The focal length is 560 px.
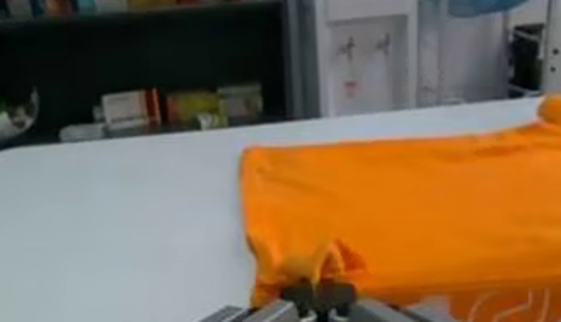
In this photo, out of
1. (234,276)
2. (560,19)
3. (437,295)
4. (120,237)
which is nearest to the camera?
(437,295)

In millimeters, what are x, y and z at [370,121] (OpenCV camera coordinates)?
(107, -46, 663)

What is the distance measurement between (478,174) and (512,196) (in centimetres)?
4.8

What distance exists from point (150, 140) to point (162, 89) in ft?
4.270

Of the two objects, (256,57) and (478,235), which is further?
(256,57)

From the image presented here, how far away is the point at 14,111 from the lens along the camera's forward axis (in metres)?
1.825

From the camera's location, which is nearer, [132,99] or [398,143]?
[398,143]

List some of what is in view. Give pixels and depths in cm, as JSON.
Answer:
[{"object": "shirt", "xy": [488, 203], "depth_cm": 45.4}]

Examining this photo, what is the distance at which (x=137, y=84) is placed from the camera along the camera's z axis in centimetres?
191.2

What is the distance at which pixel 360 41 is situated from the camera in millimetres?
1603

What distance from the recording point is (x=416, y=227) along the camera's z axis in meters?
0.427

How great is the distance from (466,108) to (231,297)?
0.438m

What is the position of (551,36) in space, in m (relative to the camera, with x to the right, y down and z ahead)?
(0.836, -0.383, 1.704)

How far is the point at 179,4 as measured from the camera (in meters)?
1.705

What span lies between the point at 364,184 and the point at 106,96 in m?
1.483

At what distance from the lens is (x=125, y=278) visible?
39.5cm

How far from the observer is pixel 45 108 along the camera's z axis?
1.913 metres

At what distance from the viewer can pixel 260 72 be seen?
6.356 ft
